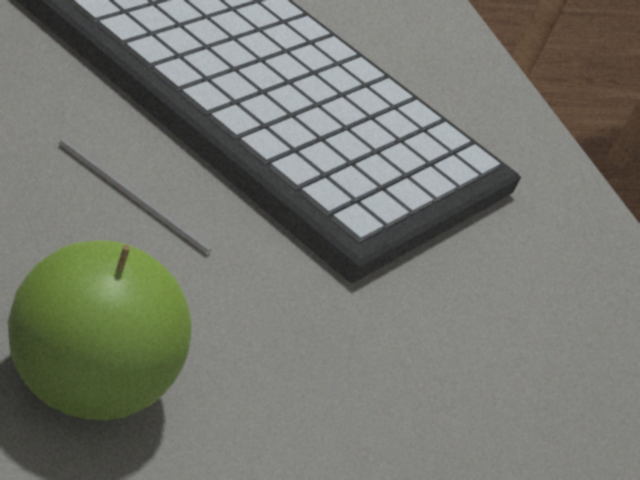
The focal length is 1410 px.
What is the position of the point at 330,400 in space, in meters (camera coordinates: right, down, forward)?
(0.004, 0.062, 0.544)

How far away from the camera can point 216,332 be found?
0.552 metres

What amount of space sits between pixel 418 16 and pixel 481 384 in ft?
0.944

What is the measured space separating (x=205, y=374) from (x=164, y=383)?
2.12 inches

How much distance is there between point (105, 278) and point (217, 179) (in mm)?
164

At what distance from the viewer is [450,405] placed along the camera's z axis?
0.564 metres

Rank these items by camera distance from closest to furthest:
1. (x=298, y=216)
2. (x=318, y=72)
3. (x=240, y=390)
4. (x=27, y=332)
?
(x=27, y=332) < (x=240, y=390) < (x=298, y=216) < (x=318, y=72)

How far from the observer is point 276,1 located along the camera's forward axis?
2.381 feet

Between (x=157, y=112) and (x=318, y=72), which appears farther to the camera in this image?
(x=318, y=72)

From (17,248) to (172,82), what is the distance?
0.420ft

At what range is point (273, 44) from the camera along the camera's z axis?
0.693 metres

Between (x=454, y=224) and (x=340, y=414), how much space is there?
14.5 centimetres

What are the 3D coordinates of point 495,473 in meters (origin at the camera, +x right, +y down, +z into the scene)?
(0.068, 0.090, 0.544)

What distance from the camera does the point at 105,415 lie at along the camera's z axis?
0.478 m

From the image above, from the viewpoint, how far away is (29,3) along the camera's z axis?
0.672 m

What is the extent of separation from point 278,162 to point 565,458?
0.177 m

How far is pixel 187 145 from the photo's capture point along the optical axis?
2.092 ft

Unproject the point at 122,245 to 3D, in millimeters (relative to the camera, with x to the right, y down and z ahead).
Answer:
(-68, 2, 489)

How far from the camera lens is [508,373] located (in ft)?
1.938

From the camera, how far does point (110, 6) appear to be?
67.1cm

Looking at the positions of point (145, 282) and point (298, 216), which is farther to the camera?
point (298, 216)

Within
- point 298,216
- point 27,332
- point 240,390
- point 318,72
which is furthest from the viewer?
point 318,72
